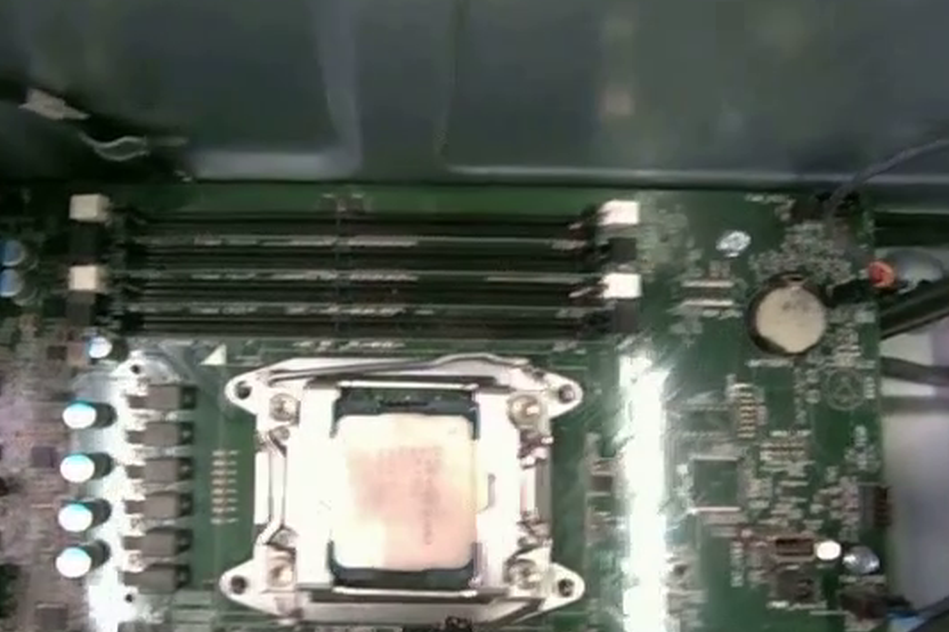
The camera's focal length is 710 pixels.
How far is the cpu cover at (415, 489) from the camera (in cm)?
20.3
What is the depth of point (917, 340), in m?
0.228
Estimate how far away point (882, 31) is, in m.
0.133
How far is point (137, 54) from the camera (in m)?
0.149
